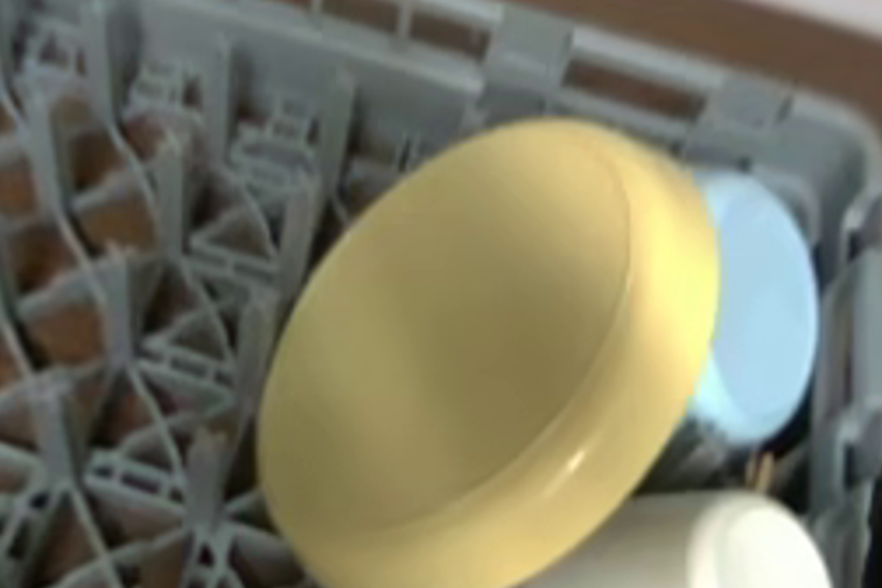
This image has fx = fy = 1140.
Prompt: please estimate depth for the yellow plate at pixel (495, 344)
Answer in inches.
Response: 14 in.

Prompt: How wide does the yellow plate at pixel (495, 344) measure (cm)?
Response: 17 cm.

